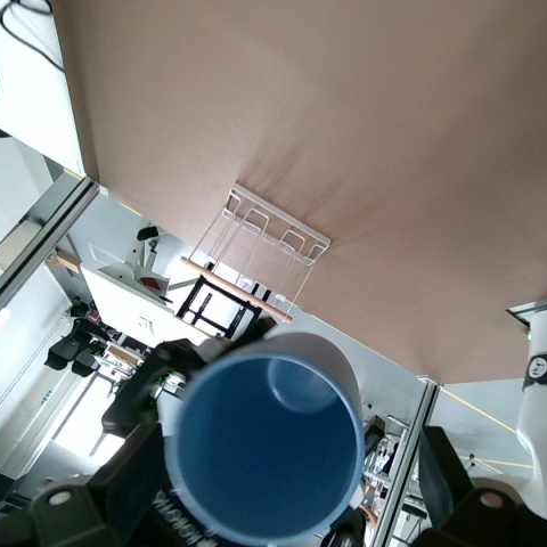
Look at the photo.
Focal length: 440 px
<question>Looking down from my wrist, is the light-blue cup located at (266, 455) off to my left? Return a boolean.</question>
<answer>true</answer>
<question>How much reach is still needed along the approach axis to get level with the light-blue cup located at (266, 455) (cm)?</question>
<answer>about 6.6 cm</answer>
